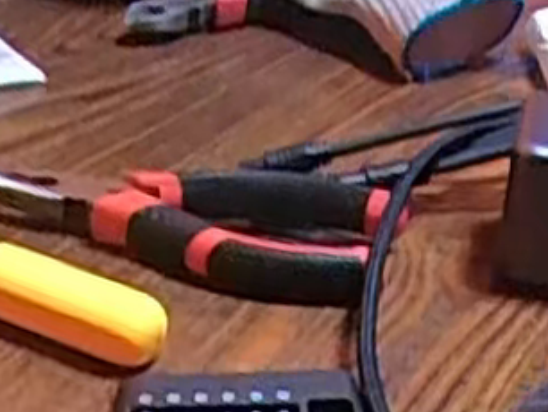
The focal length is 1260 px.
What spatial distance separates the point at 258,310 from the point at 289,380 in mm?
61

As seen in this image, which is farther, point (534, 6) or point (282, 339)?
point (534, 6)

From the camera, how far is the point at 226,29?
0.596m

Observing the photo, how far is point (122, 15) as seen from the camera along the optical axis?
0.585 m

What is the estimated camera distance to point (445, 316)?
0.389 meters

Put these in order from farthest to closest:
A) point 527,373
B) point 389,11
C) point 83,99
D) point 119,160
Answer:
point 389,11
point 83,99
point 119,160
point 527,373

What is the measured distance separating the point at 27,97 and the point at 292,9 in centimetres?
14.4

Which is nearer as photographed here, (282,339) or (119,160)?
(282,339)

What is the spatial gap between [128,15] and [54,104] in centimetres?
8.8

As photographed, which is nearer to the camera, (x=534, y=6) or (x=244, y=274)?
(x=244, y=274)

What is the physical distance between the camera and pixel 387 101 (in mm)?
528

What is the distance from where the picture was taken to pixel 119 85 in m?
0.525

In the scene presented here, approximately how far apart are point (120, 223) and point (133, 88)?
0.412 ft

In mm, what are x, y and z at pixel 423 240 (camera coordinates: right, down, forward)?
(51, 12, 430)

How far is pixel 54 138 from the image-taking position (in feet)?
1.605

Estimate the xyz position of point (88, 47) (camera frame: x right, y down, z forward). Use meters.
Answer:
(-0.082, -0.070, 0.563)

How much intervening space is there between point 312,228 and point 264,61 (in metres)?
0.150

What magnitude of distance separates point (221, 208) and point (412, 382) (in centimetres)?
9.9

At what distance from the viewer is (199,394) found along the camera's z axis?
1.066 ft

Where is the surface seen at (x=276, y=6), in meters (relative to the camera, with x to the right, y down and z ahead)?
(0.001, -0.095, 0.598)

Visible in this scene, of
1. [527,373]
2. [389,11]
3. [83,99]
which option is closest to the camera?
[527,373]

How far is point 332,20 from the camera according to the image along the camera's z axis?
58.1cm

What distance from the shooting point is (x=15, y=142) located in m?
0.486
